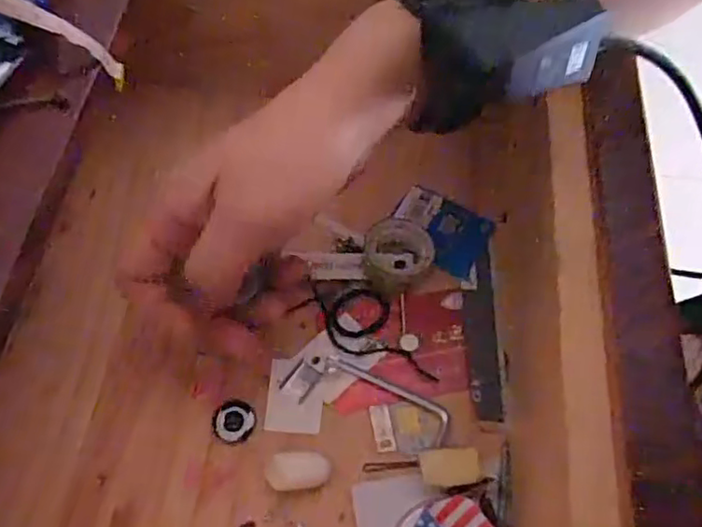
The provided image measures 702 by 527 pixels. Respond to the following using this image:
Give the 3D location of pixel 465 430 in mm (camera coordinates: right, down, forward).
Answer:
(53, 78, 287)

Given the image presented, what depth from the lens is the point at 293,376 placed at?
0.976 feet

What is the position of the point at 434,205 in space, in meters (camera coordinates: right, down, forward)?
(0.047, -0.033, 0.347)

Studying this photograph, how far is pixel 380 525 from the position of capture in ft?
0.87

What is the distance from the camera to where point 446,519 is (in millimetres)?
255

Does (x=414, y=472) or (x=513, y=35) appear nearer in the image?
(x=513, y=35)

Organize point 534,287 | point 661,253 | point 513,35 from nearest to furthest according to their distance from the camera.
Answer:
point 513,35 < point 661,253 < point 534,287

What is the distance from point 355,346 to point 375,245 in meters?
0.06

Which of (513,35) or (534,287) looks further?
(534,287)

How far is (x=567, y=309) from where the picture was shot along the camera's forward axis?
287mm

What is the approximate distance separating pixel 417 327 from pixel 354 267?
46 mm

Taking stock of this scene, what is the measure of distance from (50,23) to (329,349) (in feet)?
0.60

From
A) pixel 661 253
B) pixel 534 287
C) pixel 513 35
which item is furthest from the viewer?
pixel 534 287

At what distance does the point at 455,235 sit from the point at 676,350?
0.12 meters

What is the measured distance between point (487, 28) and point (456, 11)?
0.047 ft

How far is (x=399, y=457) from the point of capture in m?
0.28

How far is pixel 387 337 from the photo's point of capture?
1.012 ft

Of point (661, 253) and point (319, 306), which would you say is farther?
point (319, 306)

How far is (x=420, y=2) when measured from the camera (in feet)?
0.79

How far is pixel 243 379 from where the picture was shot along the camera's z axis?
0.30m

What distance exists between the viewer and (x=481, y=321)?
0.31m

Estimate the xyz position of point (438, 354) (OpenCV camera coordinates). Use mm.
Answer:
(43, 45, 305)

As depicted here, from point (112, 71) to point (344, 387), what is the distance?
178 millimetres
